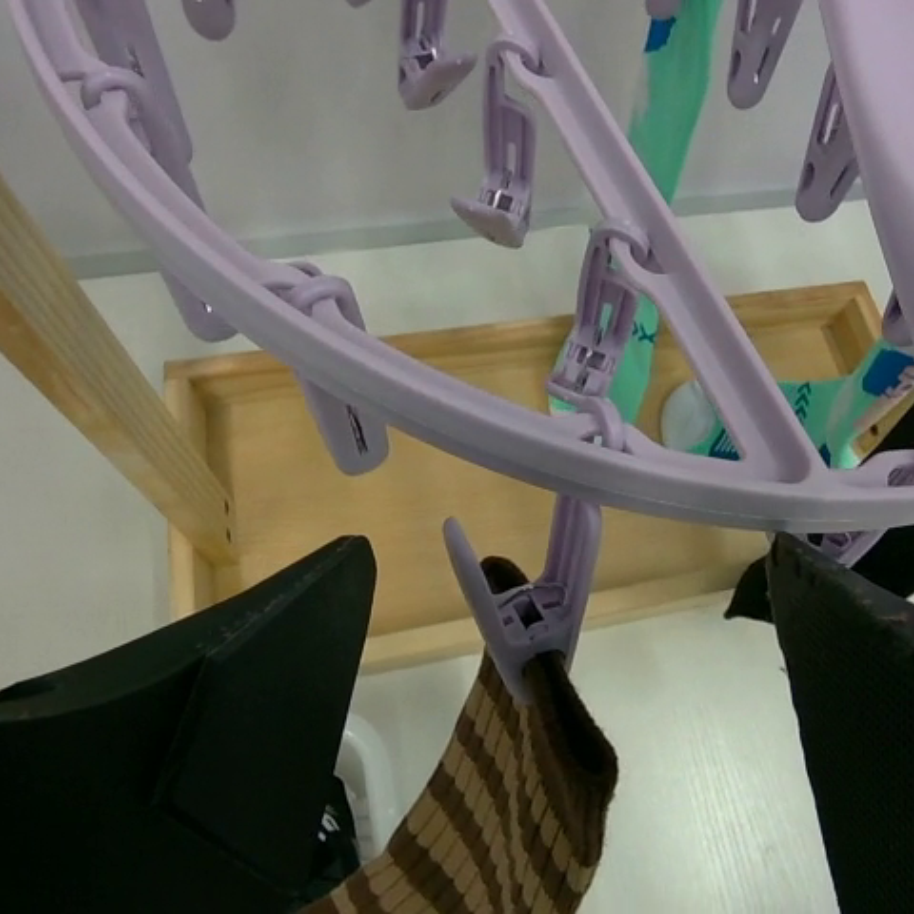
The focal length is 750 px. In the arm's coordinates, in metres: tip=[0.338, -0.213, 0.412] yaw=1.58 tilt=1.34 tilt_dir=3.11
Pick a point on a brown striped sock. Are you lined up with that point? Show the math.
Brown striped sock: pixel (469, 848)
Where the gripper would land if lowered vertically: (562, 554)
Error right in the image ≈ -0.011 m
Error up in the image ≈ -0.054 m
Image right, in the arm's axes = (cos(yaw), sin(yaw)) = (cos(1.58), sin(1.58)) = (-0.009, 1.000)
Image up, in the arm's axes = (-sin(yaw), cos(yaw)) = (-1.000, -0.009)
Move = error right * image right + error up * image up = -0.011 * (-0.009, 1.000) + (-0.054) * (-1.000, -0.009) = (0.054, -0.011) m
Goal = tip + move = (0.338, -0.213) + (0.054, -0.011) = (0.392, -0.224) m
Length of the move = sqrt(0.054^2 + (-0.011)^2) = 0.055 m
Lined up (within 0.02 m)? 0.055 >= 0.02, so no
